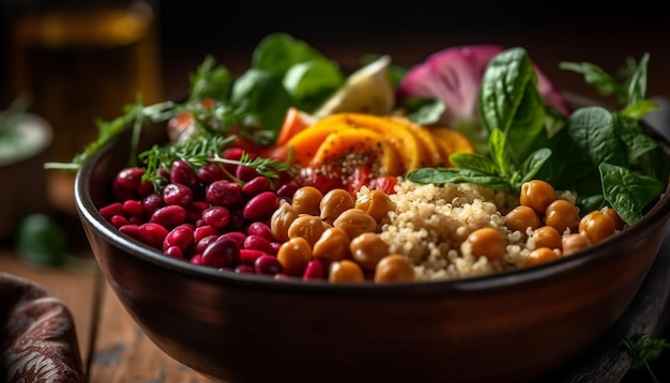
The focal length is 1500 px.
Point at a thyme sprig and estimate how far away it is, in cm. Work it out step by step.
Position in the image: (204, 156)
Endpoints: (138, 156), (289, 161)
Size in pixels = √((289 − 138)² + (161 − 156)²) = 151 px
Real size ≈ 5.7 cm
Distance = focal length × real size ÷ size in pixels = 1500 × 5.7 ÷ 151 = 56.6 cm
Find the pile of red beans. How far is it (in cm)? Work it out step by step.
Position in the image: (202, 214)
Endpoints: (102, 208), (269, 227)
Size in pixels = √((269 − 102)² + (227 − 208)²) = 168 px
Real size ≈ 6.0 cm
Distance = focal length × real size ÷ size in pixels = 1500 × 6.0 ÷ 168 = 53.6 cm
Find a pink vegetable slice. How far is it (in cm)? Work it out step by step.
Position in the image: (465, 83)
Endpoints: (405, 79), (561, 94)
Size in pixels = √((561 − 405)² + (94 − 79)²) = 157 px
Real size ≈ 6.6 cm
Distance = focal length × real size ÷ size in pixels = 1500 × 6.6 ÷ 157 = 63.1 cm
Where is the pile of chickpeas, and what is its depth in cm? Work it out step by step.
Position in the image: (547, 226)
Endpoints: (469, 235), (620, 218)
Size in pixels = √((620 − 469)² + (235 − 218)²) = 152 px
Real size ≈ 5.2 cm
Distance = focal length × real size ÷ size in pixels = 1500 × 5.2 ÷ 152 = 51.3 cm
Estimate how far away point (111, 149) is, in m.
0.58
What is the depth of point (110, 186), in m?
0.57
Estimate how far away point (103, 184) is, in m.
0.57
